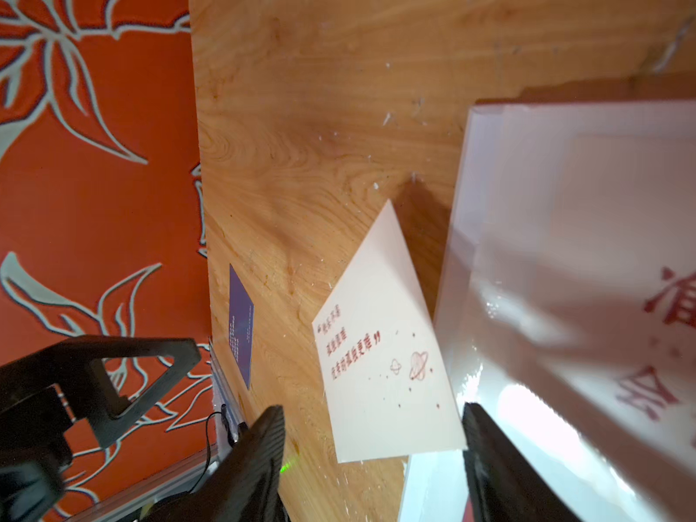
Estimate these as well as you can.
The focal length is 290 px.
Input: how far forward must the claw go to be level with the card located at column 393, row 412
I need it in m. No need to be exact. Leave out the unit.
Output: 0.03
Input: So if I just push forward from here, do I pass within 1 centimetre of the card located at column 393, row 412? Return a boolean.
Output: false
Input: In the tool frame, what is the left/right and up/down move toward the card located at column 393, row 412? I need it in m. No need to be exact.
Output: right 0.01; down 0.03
